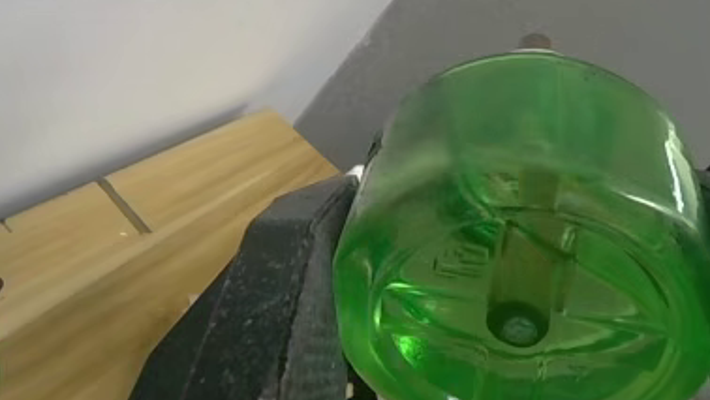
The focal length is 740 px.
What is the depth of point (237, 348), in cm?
6.3
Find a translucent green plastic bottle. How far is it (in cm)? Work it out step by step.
Location: (530, 297)
Endpoints: (337, 303), (699, 212)
Apparent size = √((699 − 337)² + (303 − 212)²) = 373 px
Physical size ≈ 4.2 cm
Distance = focal length × physical size / apparent size = 740 × 4.2 / 373 = 8.3 cm
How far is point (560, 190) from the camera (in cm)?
7.5
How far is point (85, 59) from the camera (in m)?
0.35
